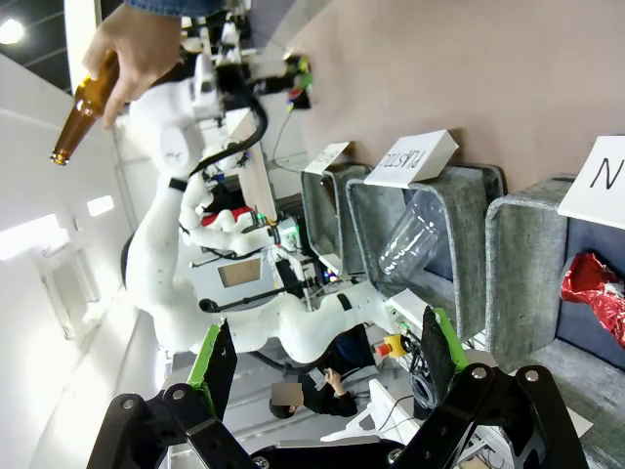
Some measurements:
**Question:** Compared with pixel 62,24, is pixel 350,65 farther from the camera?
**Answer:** nope

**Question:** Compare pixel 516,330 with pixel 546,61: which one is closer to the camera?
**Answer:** pixel 546,61

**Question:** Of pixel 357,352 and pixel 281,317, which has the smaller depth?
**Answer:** pixel 281,317

